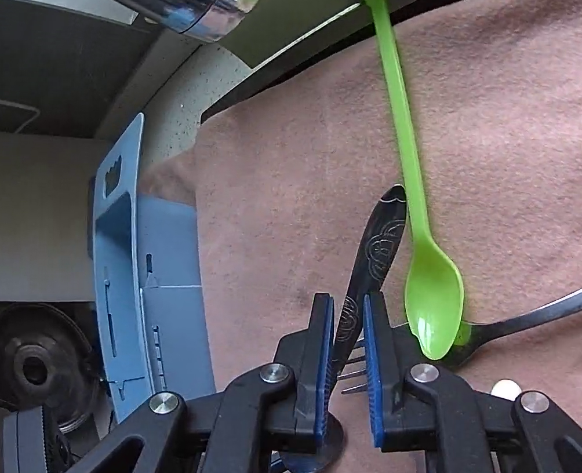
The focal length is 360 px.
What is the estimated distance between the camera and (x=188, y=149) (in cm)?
34.8

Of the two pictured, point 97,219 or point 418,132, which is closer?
point 418,132

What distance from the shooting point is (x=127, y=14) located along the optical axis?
1.039ft

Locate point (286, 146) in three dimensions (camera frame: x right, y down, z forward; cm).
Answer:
(-0.4, -5.2, 20.6)

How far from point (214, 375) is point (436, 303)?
20.5cm

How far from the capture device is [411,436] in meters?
0.065

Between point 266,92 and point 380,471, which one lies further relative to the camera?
point 266,92

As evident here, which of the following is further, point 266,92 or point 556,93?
point 266,92

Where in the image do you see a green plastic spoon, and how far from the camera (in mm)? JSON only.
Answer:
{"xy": [435, 283], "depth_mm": 127}

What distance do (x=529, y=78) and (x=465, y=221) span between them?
61 millimetres

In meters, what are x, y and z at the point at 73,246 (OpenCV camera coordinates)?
(-0.368, 0.022, 0.523)

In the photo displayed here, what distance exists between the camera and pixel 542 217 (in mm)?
99

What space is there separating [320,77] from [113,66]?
350mm

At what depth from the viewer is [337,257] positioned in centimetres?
16.8

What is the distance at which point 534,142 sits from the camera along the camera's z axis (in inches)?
3.96

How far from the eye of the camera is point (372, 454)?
15.2 cm

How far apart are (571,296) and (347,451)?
0.135 metres

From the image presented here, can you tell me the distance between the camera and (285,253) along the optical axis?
0.195 m
